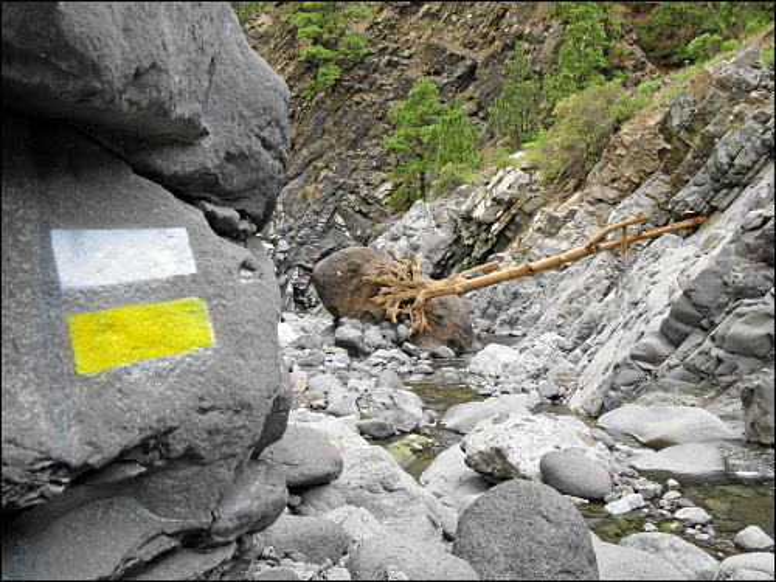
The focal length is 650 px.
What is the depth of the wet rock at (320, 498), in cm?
459.6
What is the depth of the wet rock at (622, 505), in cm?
503.5
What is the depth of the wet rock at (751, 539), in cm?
386.1
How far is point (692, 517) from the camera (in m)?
4.559
